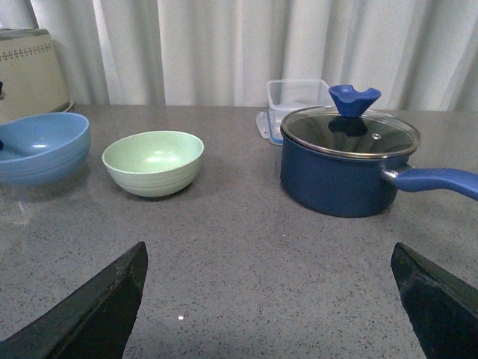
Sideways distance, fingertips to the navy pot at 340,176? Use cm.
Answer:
10.4 to the right
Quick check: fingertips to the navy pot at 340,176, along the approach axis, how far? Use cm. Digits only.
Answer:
21.6
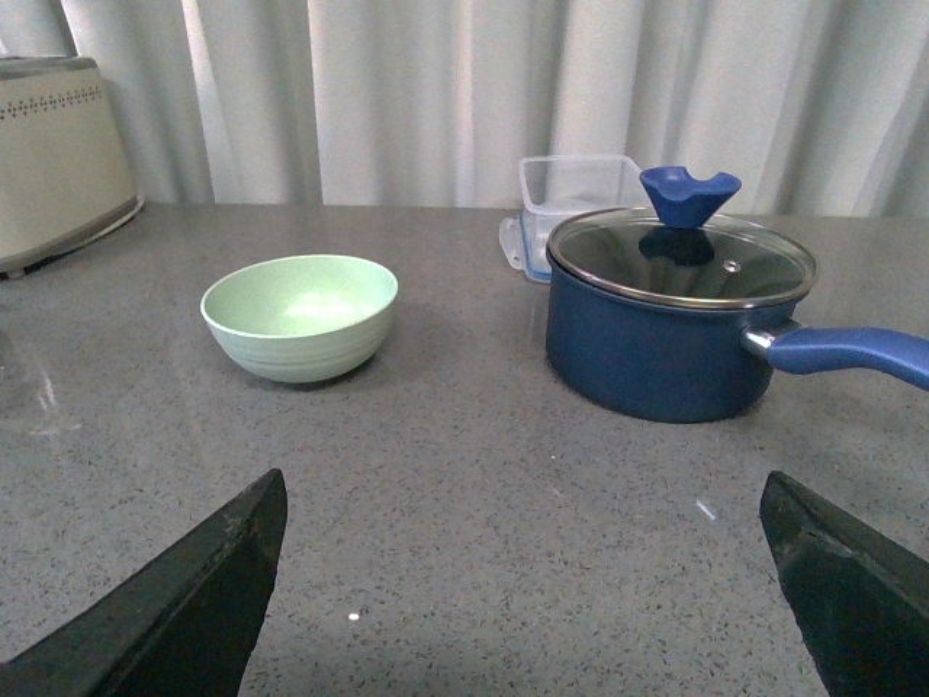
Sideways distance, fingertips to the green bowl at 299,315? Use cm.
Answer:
14.1 to the left
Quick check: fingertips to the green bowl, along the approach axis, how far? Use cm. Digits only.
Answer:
34.0
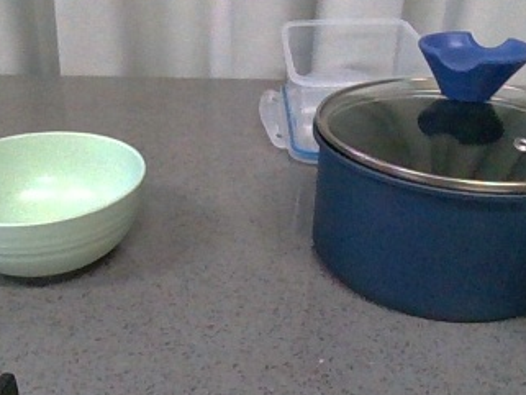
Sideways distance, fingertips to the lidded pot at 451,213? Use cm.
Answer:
10.6 to the right
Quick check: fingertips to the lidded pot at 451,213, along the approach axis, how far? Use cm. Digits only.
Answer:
21.5
